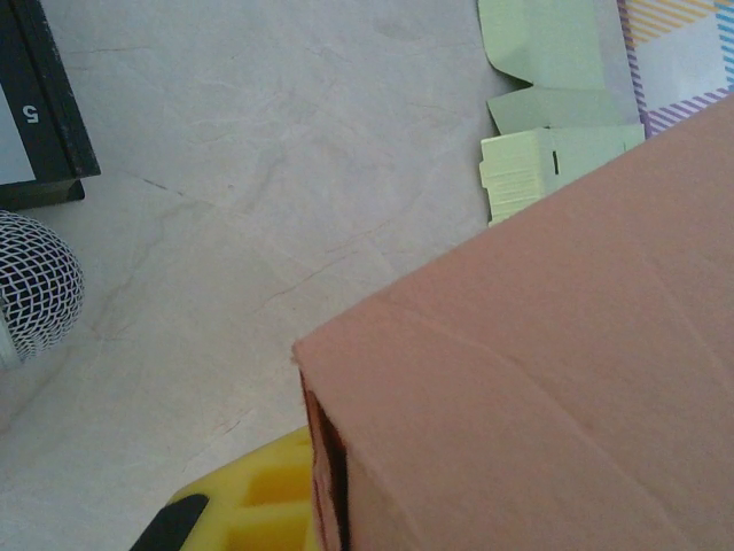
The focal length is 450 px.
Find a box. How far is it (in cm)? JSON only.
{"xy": [529, 395], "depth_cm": 4.3}
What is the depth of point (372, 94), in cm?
27.9
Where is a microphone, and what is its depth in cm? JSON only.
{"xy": [41, 278], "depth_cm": 13.2}
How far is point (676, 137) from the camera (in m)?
0.062
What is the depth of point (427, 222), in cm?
30.2
